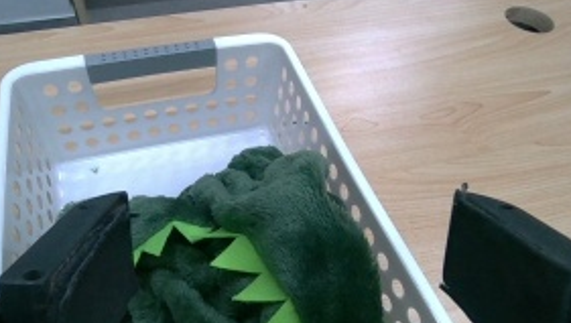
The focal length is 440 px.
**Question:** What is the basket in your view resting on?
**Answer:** The basket is on a light wood-look tabletop.

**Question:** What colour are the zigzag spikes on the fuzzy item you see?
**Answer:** Bright lime green

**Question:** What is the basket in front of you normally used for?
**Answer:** It is normally used for holding and carrying things.

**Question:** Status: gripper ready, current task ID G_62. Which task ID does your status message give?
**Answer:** The current task ID is G_62.

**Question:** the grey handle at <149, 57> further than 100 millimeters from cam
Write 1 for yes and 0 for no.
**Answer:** 1

